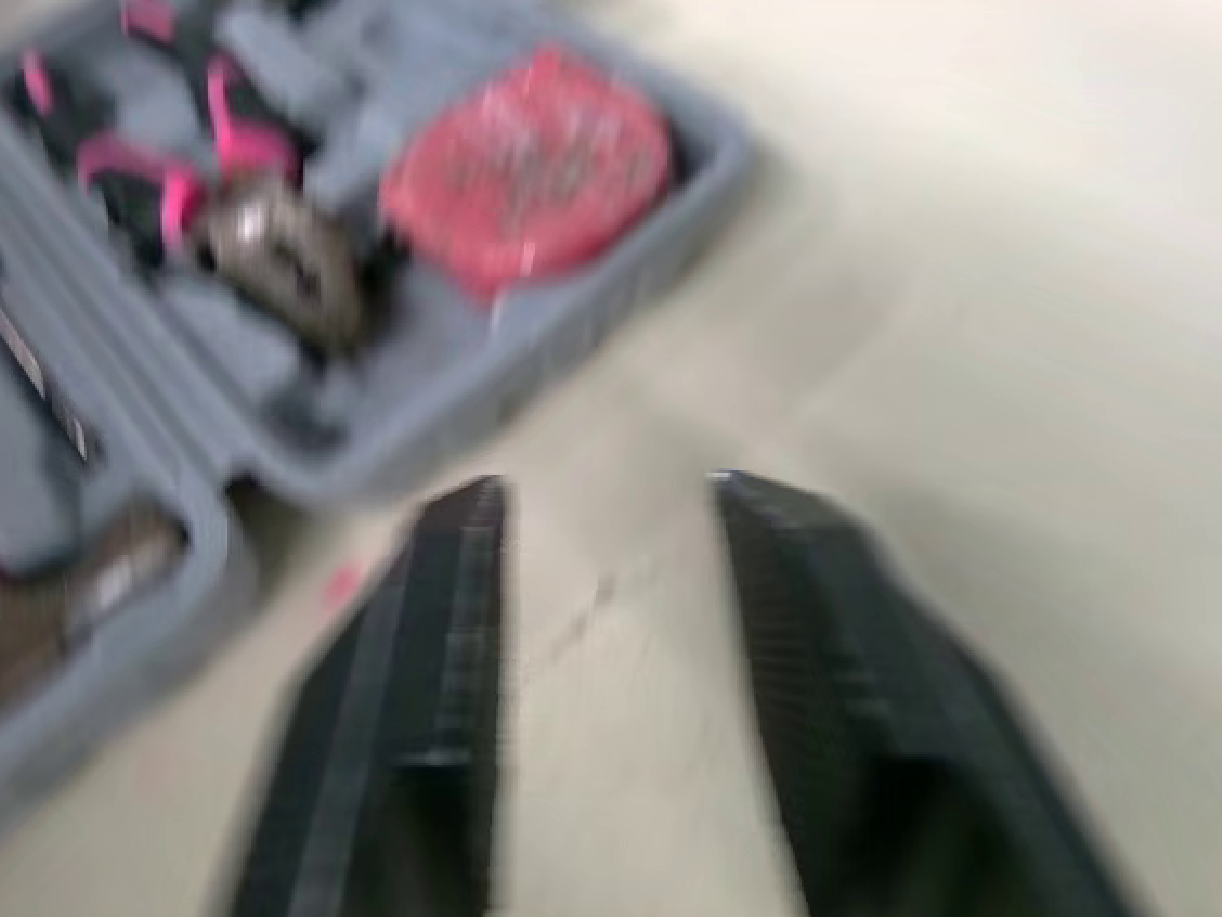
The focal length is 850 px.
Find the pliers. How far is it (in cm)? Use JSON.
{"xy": [248, 224], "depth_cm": 19.1}
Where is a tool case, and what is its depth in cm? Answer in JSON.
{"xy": [198, 395], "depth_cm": 17.3}
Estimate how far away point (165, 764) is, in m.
0.155
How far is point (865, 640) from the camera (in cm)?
6.4
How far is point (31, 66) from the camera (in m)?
0.239
